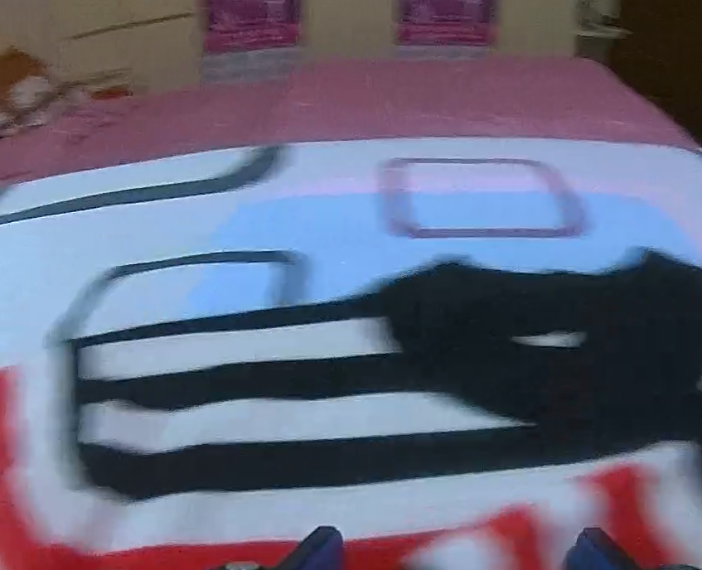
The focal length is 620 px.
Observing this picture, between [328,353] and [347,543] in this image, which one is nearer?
[347,543]

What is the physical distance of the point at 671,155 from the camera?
1.408ft

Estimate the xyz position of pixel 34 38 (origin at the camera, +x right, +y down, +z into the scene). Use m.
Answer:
(-1.127, -0.896, 1.832)

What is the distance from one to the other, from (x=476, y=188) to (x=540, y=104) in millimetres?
1123

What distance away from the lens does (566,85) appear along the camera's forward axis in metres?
1.530

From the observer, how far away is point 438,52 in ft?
7.491

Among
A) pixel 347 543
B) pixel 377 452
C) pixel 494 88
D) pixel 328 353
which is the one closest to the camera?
pixel 347 543

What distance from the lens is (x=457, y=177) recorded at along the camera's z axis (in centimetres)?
37.9

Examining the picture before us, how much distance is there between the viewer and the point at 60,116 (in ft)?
5.270

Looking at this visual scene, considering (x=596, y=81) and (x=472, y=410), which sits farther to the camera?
(x=596, y=81)

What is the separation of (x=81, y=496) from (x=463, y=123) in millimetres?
1171

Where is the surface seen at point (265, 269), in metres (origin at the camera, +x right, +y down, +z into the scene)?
(-0.041, -0.008, 0.293)

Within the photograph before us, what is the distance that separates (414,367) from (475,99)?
1.278 meters

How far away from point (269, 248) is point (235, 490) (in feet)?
0.533

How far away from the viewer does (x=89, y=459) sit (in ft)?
0.590

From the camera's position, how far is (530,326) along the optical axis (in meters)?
0.233

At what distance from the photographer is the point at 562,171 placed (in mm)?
390

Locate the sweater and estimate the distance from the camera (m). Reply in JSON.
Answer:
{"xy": [326, 432], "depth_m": 0.189}
